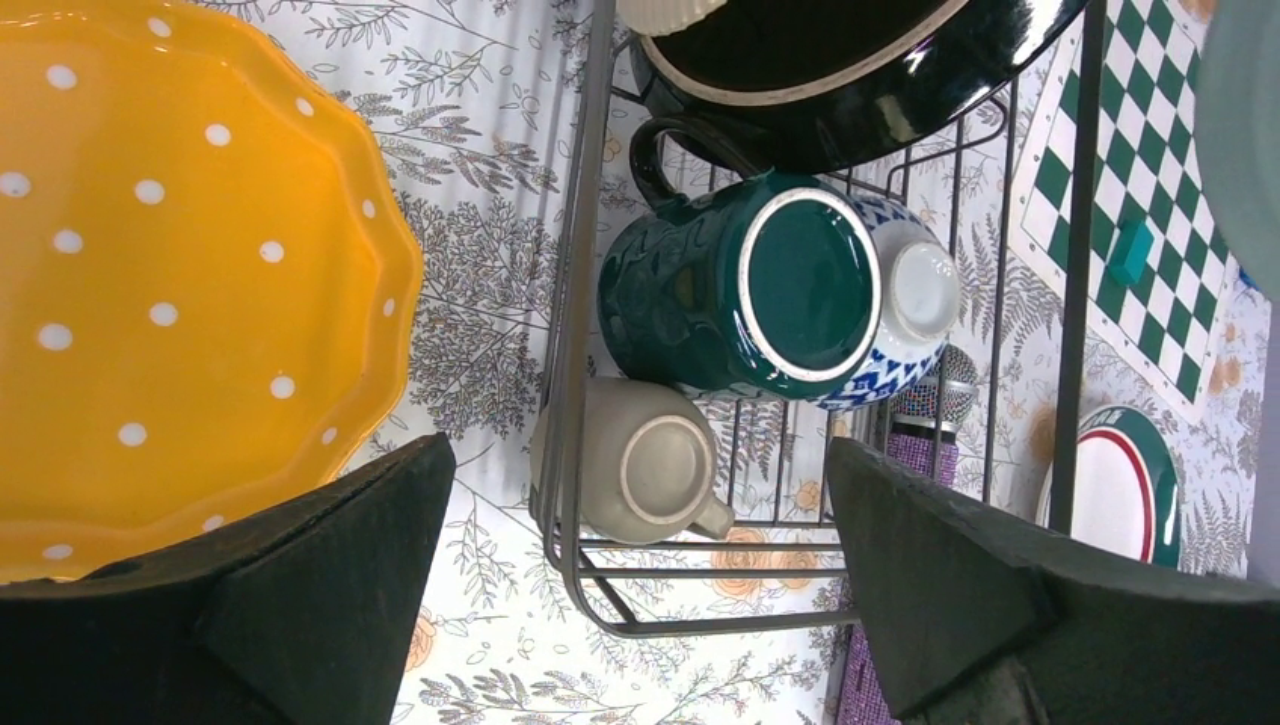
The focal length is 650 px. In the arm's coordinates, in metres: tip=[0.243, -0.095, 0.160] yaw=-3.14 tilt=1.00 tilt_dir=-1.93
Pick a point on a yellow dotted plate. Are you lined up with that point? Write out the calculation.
Yellow dotted plate: pixel (166, 287)
Spot straight below the gripper: (470, 421)
Offset right in the image ≈ -0.109 m
Offset up in the image ≈ 0.049 m
Image right, in the arm's axes = (cos(yaw), sin(yaw)) = (cos(-3.14), sin(-3.14)) = (-1.000, -0.002)
Image up, in the arm's axes = (-sin(yaw), cos(yaw)) = (0.002, -1.000)
Move = offset right × image right + offset up × image up = -0.109 × (-1.000, -0.002) + 0.049 × (0.002, -1.000) = (0.109, -0.049) m
Goal = tip + move = (0.243, -0.095) + (0.109, -0.049) = (0.352, -0.144) m
Distance to move = √(0.109² + (-0.049)²) = 0.120 m
Lined up (within 0.02 m)? 0.120 ≥ 0.02, so no
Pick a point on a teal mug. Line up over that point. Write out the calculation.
Teal mug: pixel (755, 287)
Spot straight below the gripper: (470, 421)
Offset right in the image ≈ 0.068 m
Offset up in the image ≈ 0.049 m
Image right, in the arm's axes = (cos(yaw), sin(yaw)) = (cos(-3.14), sin(-3.14)) = (-1.000, -0.002)
Image up, in the arm's axes = (-sin(yaw), cos(yaw)) = (0.002, -1.000)
Move = offset right × image right + offset up × image up = 0.068 × (-1.000, -0.002) + 0.049 × (0.002, -1.000) = (-0.068, -0.049) m
Goal = tip + move = (0.243, -0.095) + (-0.068, -0.049) = (0.175, -0.144) m
Distance to move = √((-0.068)² + (-0.049)²) = 0.084 m
Already lined up (within 0.02 m)? 0.084 ≥ 0.02, so no
